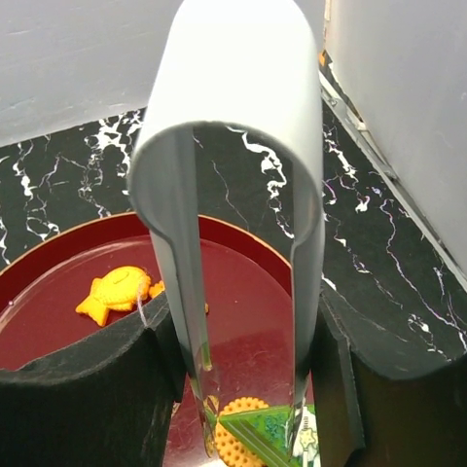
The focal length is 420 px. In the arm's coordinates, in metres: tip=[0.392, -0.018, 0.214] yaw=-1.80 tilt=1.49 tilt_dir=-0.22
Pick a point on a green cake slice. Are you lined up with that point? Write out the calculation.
Green cake slice: at (266, 435)
Spot straight below the gripper: (249, 287)
Gap right in the picture ≈ 0.002 m
Gap up in the picture ≈ -0.019 m
Picture right, in the arm's axes = (cos(yaw), sin(yaw)) = (cos(-1.80), sin(-1.80)) = (-0.227, -0.974)
Picture up, in the arm's axes = (-sin(yaw), cos(yaw)) = (0.974, -0.227)
Move = gap right * picture right + gap up * picture up = 0.002 * (-0.227, -0.974) + (-0.019) * (0.974, -0.227) = (-0.019, 0.002) m
Target = tip + move = (0.392, -0.018) + (-0.019, 0.002) = (0.373, -0.016) m
Distance to move = sqrt((-0.019)^2 + 0.002^2) = 0.019 m
Lined up (within 0.02 m)? 0.019 < 0.02, so yes
